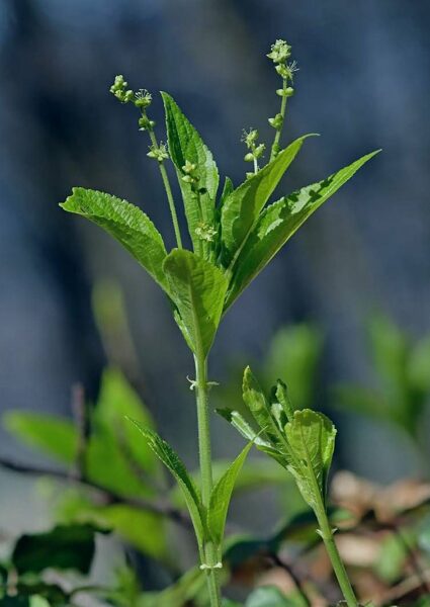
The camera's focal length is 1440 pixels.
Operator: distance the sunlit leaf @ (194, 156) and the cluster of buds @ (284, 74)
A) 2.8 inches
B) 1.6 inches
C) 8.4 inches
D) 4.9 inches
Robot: B)
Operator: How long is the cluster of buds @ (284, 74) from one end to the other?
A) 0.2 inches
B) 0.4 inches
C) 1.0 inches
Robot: C)
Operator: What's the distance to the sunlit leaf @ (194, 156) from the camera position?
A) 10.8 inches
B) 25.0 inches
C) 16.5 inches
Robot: C)
